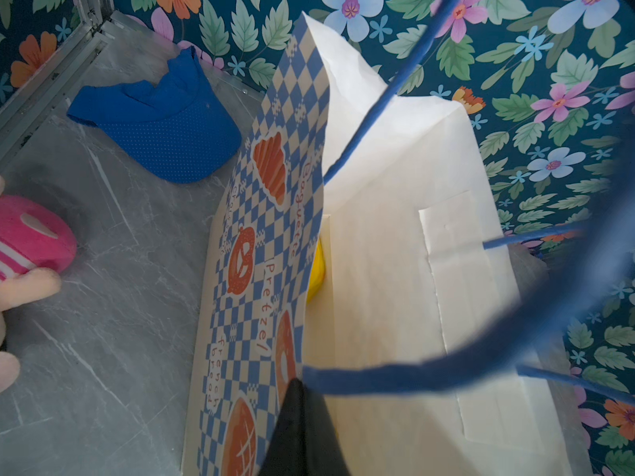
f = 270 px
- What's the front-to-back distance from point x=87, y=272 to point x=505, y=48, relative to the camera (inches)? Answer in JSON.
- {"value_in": 4.7}
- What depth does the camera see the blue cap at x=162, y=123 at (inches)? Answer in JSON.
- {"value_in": 13.7}
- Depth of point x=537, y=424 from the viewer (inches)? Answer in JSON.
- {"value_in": 5.6}
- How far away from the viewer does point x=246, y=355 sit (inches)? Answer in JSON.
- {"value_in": 5.7}
